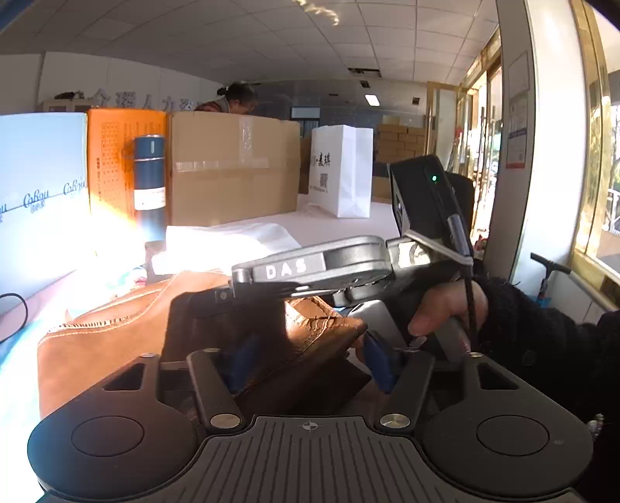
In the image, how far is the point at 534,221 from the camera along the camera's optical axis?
1.017 m

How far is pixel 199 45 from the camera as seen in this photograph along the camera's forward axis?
2.978 metres

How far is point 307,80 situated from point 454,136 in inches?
121.80

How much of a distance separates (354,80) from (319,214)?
5.306 meters

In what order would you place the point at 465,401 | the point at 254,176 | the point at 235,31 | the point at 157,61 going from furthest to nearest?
the point at 157,61
the point at 235,31
the point at 254,176
the point at 465,401

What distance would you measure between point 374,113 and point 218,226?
5.934 metres

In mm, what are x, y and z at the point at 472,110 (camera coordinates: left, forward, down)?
(-2496, 3505, -2425)

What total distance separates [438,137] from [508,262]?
3.829 m

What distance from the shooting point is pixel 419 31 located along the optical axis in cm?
238.1

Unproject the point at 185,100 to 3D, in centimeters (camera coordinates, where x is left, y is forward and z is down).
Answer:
(232.0, 429.4, -304.3)

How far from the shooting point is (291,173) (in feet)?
2.698

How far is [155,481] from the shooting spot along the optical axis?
37mm

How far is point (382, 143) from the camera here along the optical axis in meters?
4.414

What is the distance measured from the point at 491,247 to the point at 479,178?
2.373 metres

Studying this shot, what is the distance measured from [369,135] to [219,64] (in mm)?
4638

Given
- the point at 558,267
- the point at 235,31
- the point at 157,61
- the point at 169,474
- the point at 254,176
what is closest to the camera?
the point at 169,474

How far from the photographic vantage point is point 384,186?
1774 millimetres

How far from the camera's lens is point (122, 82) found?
298.5cm

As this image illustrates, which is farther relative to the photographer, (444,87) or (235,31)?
(444,87)

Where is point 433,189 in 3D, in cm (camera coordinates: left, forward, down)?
(-7.1, 15.4, -4.5)

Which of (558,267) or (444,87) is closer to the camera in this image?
(558,267)

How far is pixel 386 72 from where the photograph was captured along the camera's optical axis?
410.2 cm

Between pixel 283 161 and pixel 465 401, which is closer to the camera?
pixel 465 401
